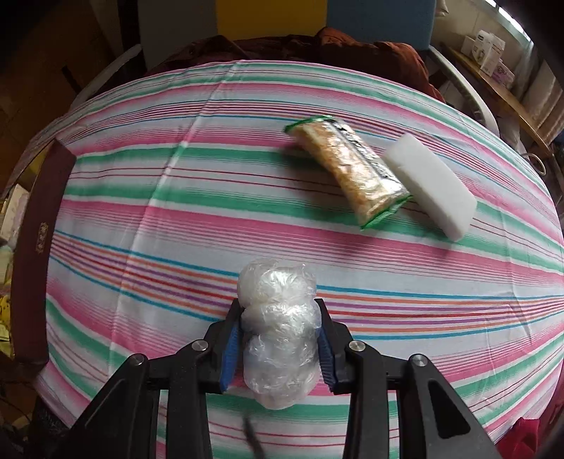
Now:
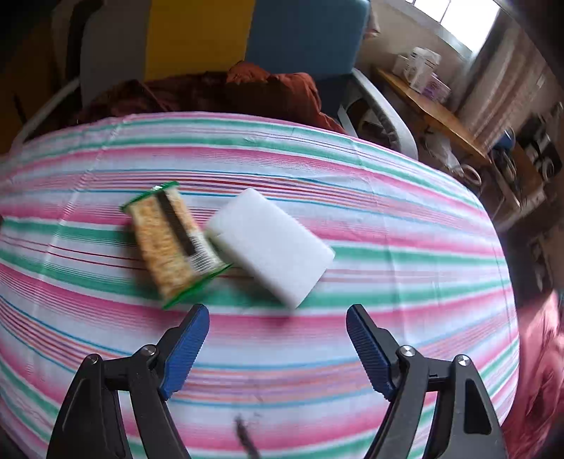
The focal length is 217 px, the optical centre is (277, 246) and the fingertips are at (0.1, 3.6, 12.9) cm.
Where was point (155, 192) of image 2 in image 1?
[322, 117]
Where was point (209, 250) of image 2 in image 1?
[395, 178]
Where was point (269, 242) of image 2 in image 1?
[437, 180]
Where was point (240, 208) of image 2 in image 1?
[409, 147]
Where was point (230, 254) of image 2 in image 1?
[410, 186]
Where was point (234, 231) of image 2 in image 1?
[410, 165]
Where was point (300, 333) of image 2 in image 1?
[457, 266]
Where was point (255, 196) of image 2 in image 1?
[416, 140]
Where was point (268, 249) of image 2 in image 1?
[438, 186]
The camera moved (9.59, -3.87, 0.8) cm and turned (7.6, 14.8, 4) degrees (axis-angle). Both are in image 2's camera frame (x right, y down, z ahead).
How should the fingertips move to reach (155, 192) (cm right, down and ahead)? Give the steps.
In image 1: (322, 117)
Lens distortion: too large to triangulate
Estimated depth ≈ 16.4 cm
Right of the camera ≈ -10.6 cm
Down from the camera ≈ -4.7 cm
Offset = (right, down, depth) − fingertips = (-10.6, -4.7, 16.4) − (0.1, 3.6, 12.9) = (-10.7, -8.3, 3.5) cm
Would the fingertips close on that exact spot? no
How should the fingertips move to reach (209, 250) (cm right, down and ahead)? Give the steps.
In image 1: (395, 178)
Lens distortion: too large to triangulate
Estimated depth ≈ 15.4 cm
Right of the camera ≈ -5.0 cm
Down from the camera ≈ 0.3 cm
Offset = (right, down, depth) − fingertips = (-5.0, 0.3, 15.4) − (0.1, 3.6, 12.9) = (-5.1, -3.3, 2.5) cm
Would the fingertips close on that exact spot? no
